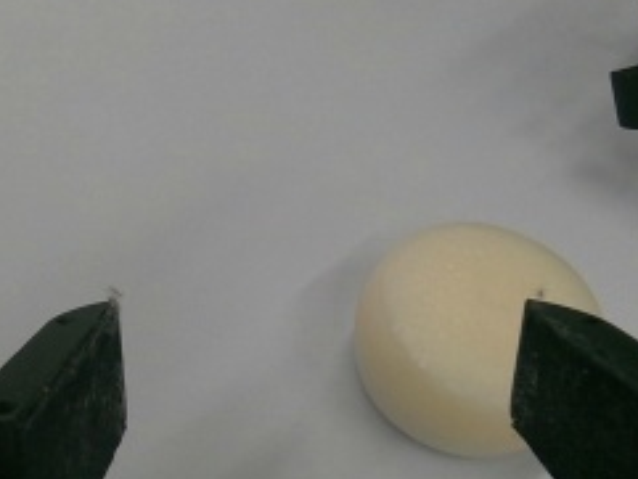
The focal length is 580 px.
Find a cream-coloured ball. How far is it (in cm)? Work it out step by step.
Pixel: (451, 284)
Opposite edges: (408, 432), (517, 234)
Size in pixels = sqrt((517 - 408)^2 + (432 - 234)^2) = 226 px
Actual size: about 6.5 cm
Depth = focal length * actual size / size in pixels = 580 * 6.5 / 226 = 16.7 cm
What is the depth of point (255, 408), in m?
0.171
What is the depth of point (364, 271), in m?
0.203
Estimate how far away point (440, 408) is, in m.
0.143
